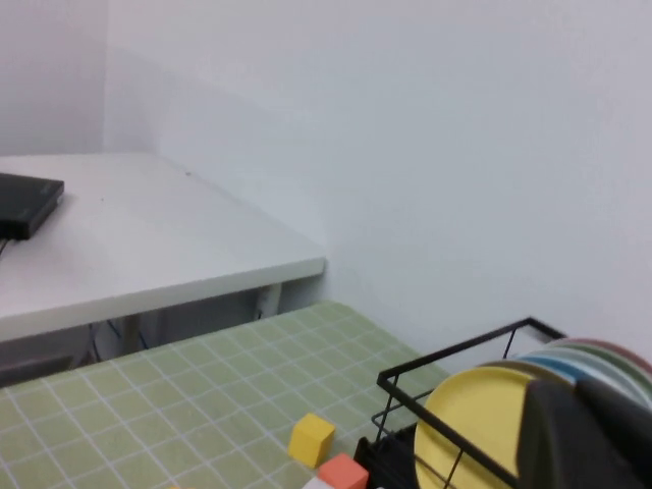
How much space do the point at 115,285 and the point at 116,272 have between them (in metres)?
0.033

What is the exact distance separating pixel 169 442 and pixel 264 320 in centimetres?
23.6

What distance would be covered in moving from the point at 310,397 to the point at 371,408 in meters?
0.068

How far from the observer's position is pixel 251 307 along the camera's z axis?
106.5 cm

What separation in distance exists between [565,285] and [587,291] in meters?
0.025

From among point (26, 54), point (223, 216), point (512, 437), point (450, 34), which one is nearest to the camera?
point (512, 437)

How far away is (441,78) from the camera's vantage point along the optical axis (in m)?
0.791

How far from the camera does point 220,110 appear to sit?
1159 millimetres

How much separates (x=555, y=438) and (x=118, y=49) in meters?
1.482

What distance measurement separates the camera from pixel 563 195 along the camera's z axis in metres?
0.699

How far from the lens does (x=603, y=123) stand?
2.138 ft

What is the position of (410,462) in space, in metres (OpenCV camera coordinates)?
(0.089, 0.202, 0.591)

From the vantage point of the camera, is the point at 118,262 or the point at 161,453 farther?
the point at 118,262

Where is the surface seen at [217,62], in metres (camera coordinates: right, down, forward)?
(-0.186, -0.352, 1.144)

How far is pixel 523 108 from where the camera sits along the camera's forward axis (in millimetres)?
716

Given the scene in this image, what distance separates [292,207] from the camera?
1.043 m

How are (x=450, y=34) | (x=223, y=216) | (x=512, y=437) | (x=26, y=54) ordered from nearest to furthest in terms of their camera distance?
(x=512, y=437)
(x=450, y=34)
(x=223, y=216)
(x=26, y=54)

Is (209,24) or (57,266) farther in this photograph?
(209,24)

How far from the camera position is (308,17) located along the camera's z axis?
953mm

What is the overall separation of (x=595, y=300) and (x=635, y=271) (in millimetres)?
56

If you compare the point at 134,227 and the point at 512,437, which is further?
the point at 134,227

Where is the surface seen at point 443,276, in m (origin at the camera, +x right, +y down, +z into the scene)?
(0.172, 0.034, 0.838)

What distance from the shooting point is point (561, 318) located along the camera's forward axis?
723 millimetres
